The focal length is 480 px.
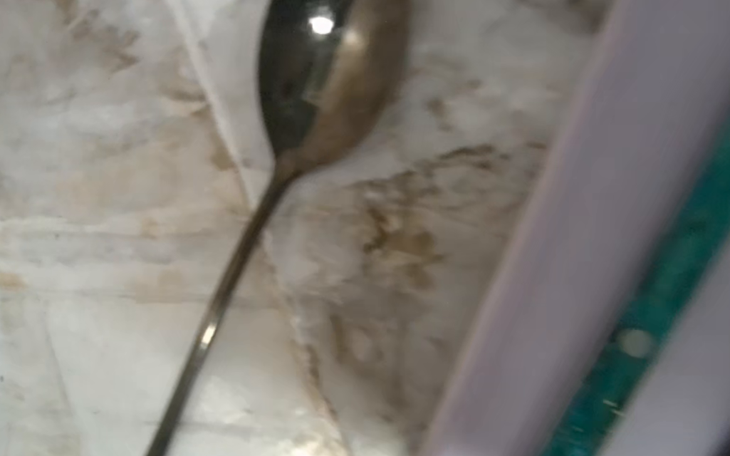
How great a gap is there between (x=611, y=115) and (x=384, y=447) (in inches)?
3.84

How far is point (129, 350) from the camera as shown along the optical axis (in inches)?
5.58

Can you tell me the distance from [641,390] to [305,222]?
94 mm

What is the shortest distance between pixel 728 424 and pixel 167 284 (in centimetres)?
15.0

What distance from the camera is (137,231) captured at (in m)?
0.14

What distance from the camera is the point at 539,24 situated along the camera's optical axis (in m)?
0.13

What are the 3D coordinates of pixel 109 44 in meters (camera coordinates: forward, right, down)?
(0.143, -0.077, -0.051)

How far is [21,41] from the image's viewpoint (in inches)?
5.82

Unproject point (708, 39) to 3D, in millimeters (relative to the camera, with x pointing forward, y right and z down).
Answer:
(118, 76, -39)

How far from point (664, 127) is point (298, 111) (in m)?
0.09

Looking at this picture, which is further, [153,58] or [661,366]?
[153,58]

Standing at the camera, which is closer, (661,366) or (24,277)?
(661,366)

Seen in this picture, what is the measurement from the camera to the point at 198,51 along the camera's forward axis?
139 millimetres

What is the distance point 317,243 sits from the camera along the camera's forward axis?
13.4cm

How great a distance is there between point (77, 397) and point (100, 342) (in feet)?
0.07

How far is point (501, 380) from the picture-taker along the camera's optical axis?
0.405ft

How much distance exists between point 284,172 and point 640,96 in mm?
88

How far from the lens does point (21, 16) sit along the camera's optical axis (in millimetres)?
148

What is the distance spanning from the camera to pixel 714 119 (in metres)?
0.12

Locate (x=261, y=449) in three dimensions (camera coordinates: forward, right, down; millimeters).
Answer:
(136, -31, 62)
